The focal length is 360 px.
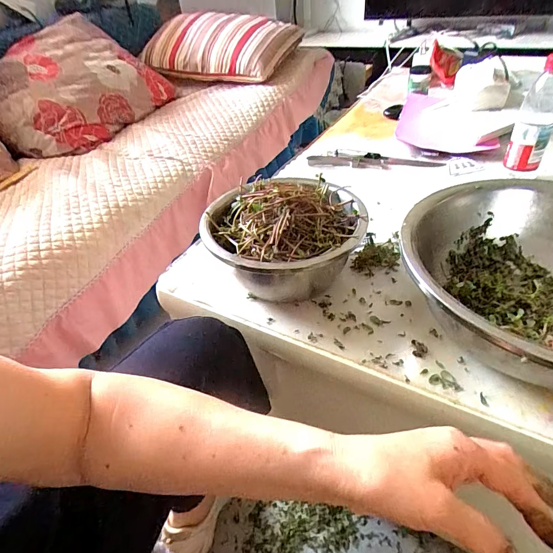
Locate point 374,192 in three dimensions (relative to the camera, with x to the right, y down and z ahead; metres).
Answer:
(0.233, -0.201, 0.850)

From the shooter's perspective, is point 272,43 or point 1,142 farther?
point 272,43

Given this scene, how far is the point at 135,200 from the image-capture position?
36.93 inches

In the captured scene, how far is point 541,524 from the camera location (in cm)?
23.1

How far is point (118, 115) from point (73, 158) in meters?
0.23

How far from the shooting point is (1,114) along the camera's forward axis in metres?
1.15

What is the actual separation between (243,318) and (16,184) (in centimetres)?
90.0

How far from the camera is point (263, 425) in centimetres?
27.2

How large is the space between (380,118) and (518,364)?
87.5 centimetres

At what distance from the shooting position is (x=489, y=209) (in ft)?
1.74

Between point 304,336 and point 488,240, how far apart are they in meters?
0.32

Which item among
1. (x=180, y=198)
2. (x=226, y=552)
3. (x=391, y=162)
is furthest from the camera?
(x=180, y=198)

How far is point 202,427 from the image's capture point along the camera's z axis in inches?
10.69

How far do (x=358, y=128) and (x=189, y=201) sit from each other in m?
0.53

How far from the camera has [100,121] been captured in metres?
1.26

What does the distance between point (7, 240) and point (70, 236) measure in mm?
133

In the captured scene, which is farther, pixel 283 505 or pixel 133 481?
pixel 283 505

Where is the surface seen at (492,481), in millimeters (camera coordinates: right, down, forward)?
(143, 135, 235)

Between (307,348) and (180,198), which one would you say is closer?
(307,348)

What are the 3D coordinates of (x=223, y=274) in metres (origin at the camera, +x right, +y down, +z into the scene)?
(-0.086, -0.003, 0.581)

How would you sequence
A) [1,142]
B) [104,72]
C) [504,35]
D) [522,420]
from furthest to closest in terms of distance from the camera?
[504,35], [104,72], [1,142], [522,420]

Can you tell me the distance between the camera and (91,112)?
1222 millimetres

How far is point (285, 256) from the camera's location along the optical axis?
0.46 metres
